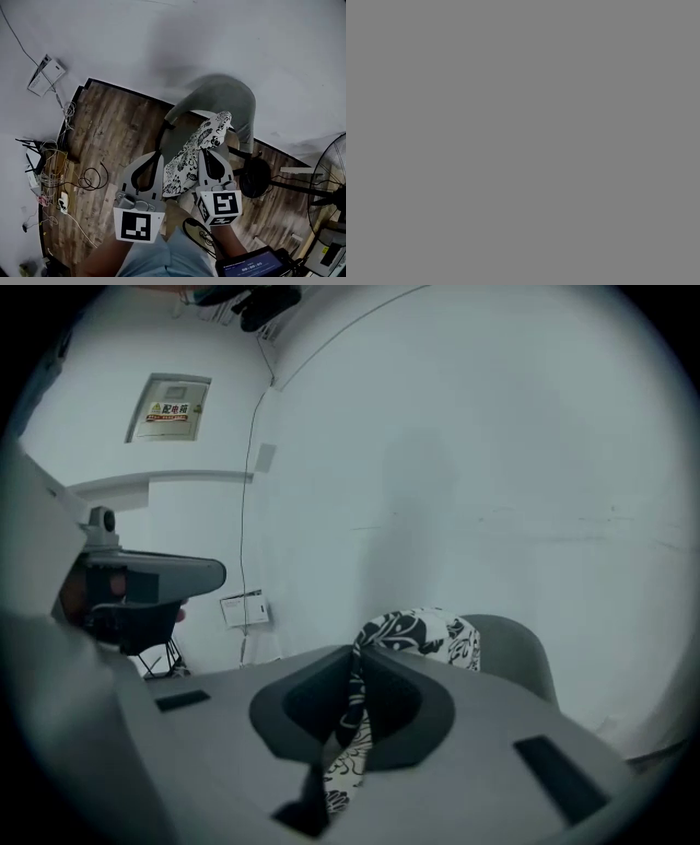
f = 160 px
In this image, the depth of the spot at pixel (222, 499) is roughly 35.0 in.
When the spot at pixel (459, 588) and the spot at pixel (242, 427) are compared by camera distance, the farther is the spot at pixel (242, 427).
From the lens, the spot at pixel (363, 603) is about 23.7 in away.
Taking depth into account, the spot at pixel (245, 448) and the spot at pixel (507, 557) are 57.3 in apart.
